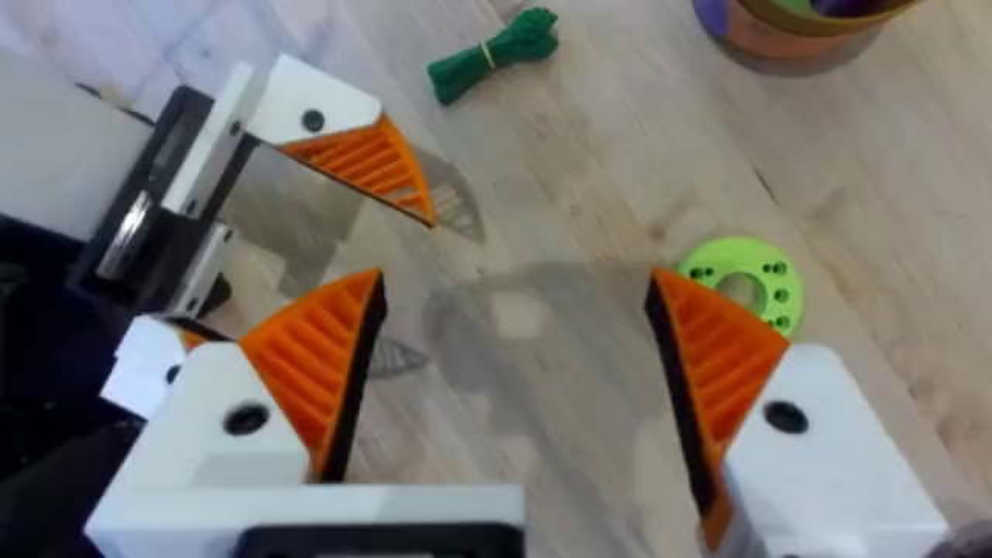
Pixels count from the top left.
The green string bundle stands 0.033 m high.
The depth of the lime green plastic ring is 0.411 m.
